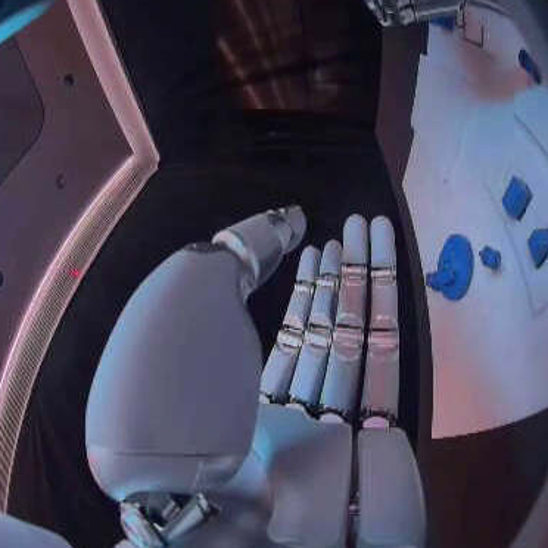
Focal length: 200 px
<question>distance from camera to pixel (155,131)? Measure in cm.</question>
<answer>Around 145.3 centimeters</answer>
<question>Pixel (108,118) is how far from the camera? Measure in cm.</question>
<answer>Around 102.3 centimeters</answer>
<question>Pixel (204,83) and pixel (268,173): distance? Measure in cm.</question>
<answer>Around 82.1 centimeters</answer>
<question>Which has the larger depth value, pixel (268,173) or pixel (167,190)?</question>
<answer>Pixel (167,190)</answer>
<question>How far does pixel (215,99) lie from the point of view of this shot? Measure in cm.</question>
<answer>Around 120.2 centimeters</answer>
<question>Find the depth of pixel (204,83). Measure in cm.</question>
<answer>Around 114.1 centimeters</answer>
